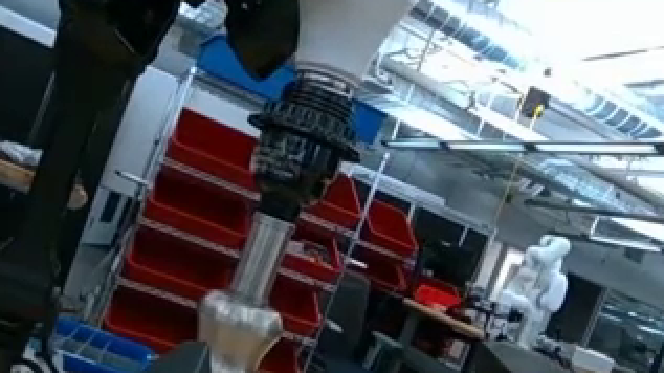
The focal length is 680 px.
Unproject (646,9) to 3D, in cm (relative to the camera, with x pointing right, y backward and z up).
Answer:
(188.8, -435.6, 105.6)

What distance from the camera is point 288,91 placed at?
0.311 meters

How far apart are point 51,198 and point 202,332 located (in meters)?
0.444

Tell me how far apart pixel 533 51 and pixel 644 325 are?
272.8 centimetres

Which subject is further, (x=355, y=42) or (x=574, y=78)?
(x=574, y=78)

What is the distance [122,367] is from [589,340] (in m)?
4.760

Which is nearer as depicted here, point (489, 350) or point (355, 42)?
point (489, 350)

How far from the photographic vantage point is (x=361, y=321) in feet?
13.407

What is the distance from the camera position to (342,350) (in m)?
4.065

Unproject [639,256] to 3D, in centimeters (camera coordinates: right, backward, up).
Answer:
(266.1, -605.8, -62.5)

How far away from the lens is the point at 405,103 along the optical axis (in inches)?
208.40

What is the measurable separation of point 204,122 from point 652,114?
130.53 inches

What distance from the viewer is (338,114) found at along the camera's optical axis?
30.3 centimetres

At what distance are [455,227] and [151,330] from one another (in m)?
2.607

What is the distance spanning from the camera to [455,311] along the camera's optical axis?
13.502 ft

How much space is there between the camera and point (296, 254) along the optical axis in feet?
11.952

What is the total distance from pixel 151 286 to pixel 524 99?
121.02 inches

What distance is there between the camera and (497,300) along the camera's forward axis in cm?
357.8

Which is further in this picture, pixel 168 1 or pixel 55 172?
pixel 55 172

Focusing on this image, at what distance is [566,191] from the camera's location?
5.747m

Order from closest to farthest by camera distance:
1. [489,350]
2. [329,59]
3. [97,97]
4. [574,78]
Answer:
[489,350] < [329,59] < [97,97] < [574,78]

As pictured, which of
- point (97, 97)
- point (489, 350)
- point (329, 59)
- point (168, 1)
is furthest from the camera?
point (97, 97)

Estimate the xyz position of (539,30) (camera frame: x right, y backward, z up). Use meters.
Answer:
(1.453, -5.037, 1.089)
